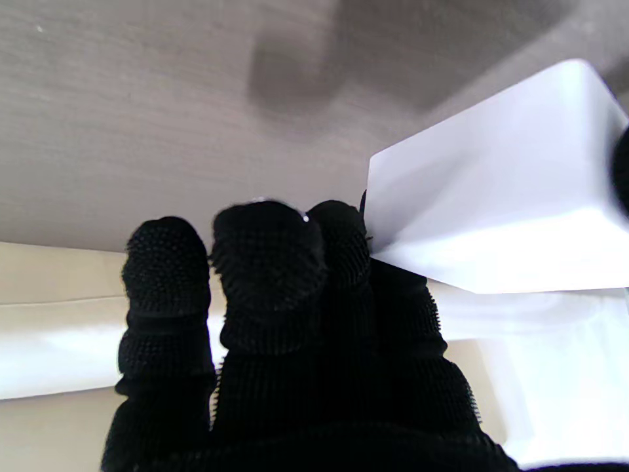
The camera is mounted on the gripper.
Query: pixel (338,22) vs pixel (128,155), which is further away
[A] pixel (128,155)
[B] pixel (338,22)
Result: A
Query: Which is closer: pixel (50,124), pixel (56,245)?
[A] pixel (50,124)
[B] pixel (56,245)
Result: A
Query: Depth reading at pixel (484,181)?
[A] 12 centimeters
[B] 8 centimeters
[C] 31 centimeters
[D] 19 centimeters
Result: B
Query: Can you see whether pixel (230,117) or pixel (441,217) is farther from the camera?
[A] pixel (230,117)
[B] pixel (441,217)
Result: A
